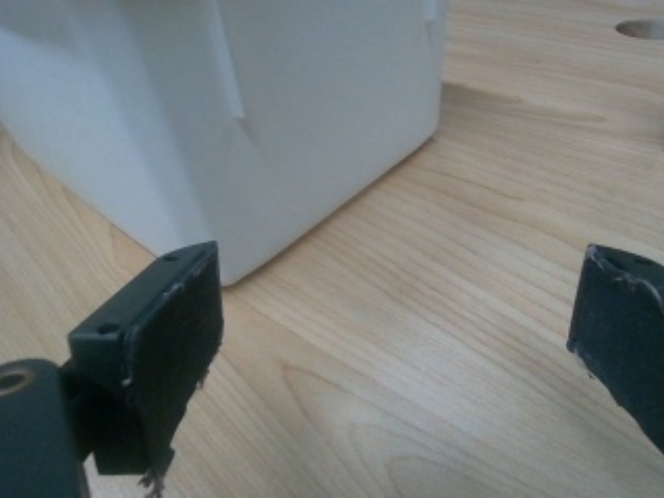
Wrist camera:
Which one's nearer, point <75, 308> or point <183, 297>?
Point <183, 297>.

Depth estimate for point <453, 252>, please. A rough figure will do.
18 cm.

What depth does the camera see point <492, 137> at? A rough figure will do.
24 cm.

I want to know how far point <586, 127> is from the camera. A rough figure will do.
24 cm.

